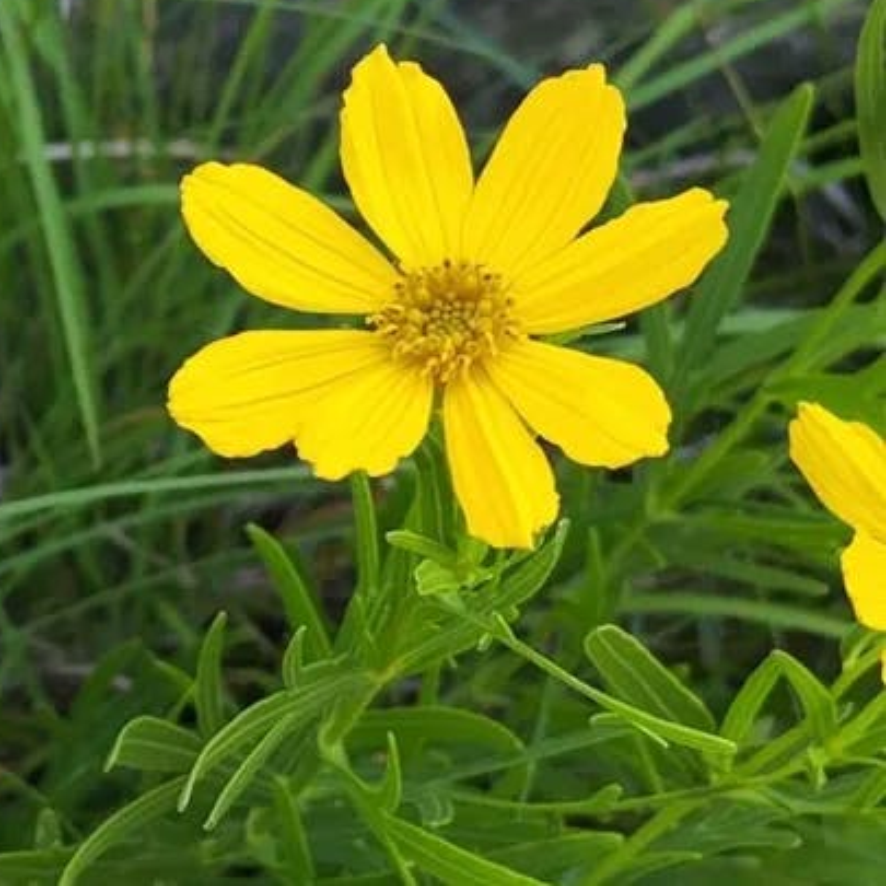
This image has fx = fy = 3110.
[request] For this image, determine the depth of the yellow petal with ridges @ (x=267, y=383). Give it in mm. No need to be exact. Just the number.
[reply] 253
[request] Roughly how far is the yellow flower @ (x=445, y=296) from the green leaf @ (x=742, y=235) in the actual scene? Give it in mm. No need to be exact. Just the number.
[reply] 58
[request] what is distance of the narrow green leaf @ (x=49, y=211) to the camera
Give it in mm. No need to be exact. Just the number.
[reply] 328
[request] Find the real distance, not the image one, between the yellow petal with ridges @ (x=267, y=383) and the yellow disc florets @ (x=447, y=318). Give it in mm. No need to be exact. Just the number.
[reply] 18
[request] Is the yellow flower @ (x=445, y=296) further back in the scene than the green leaf @ (x=742, y=235)?
[reply] no
[request] How far into the scene is the yellow disc florets, counting from the camera? Give it in mm. No need to be exact. Just the number.
[reply] 262
[request] distance camera the point at (x=648, y=283)
Give it in mm. No need to be exact. Just the number.
[reply] 255
[request] In three-dimensional space, how far apart are the narrow green leaf @ (x=49, y=211) and the point at (x=694, y=554)? Give it in mm. No need to be exact. Just the number.
[reply] 77
